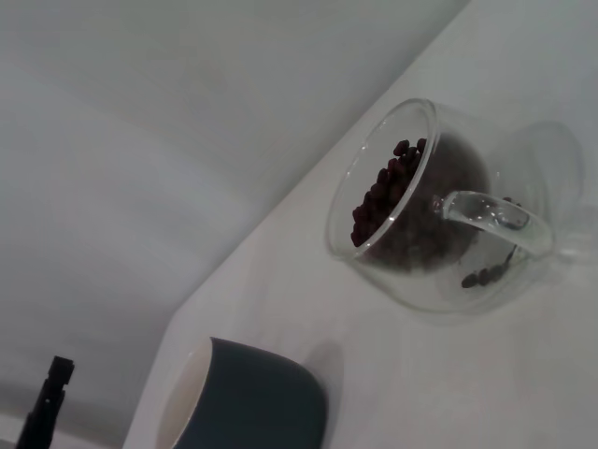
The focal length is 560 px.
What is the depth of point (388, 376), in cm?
32.9
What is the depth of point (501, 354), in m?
0.259
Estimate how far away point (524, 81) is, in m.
0.342
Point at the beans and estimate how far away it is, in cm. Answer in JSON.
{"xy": [388, 187], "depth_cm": 29.8}
